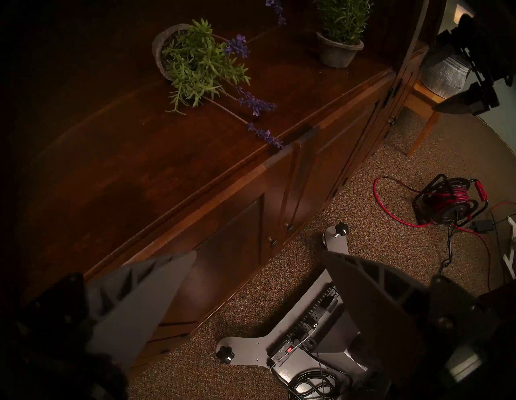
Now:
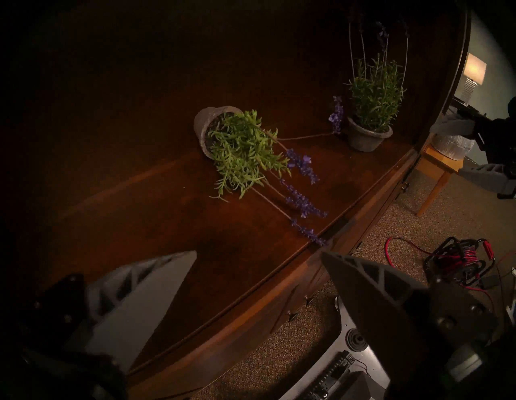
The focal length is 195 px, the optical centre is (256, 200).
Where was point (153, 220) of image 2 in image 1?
[114, 141]
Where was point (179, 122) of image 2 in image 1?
[136, 49]
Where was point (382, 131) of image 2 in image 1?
[352, 43]
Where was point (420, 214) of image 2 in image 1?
[410, 154]
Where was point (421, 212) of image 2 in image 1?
[412, 153]
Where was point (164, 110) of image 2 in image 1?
[121, 39]
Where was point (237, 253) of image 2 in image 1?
[192, 159]
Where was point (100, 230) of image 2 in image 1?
[68, 159]
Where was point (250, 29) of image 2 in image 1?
out of view
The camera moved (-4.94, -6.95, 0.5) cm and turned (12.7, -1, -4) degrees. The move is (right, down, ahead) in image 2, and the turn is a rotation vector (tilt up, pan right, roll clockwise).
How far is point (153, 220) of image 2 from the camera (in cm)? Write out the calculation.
In image 1: (114, 141)
Lens distortion: too large to triangulate
Estimated depth ≈ 27.2 cm
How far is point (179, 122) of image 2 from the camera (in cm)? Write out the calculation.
In image 1: (136, 49)
Lens distortion: too large to triangulate
Estimated depth ≈ 33.4 cm
